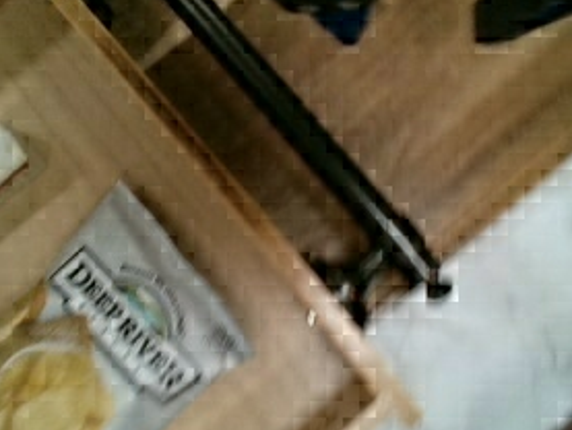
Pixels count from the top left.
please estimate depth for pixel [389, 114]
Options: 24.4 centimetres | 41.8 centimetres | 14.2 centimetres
41.8 centimetres

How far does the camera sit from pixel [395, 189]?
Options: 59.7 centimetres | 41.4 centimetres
41.4 centimetres

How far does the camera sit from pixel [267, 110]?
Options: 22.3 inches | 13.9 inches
13.9 inches

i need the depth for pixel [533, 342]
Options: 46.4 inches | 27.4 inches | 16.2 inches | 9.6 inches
16.2 inches

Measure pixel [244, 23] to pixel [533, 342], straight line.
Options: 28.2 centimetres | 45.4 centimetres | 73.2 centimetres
28.2 centimetres

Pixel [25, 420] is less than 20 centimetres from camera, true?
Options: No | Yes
No

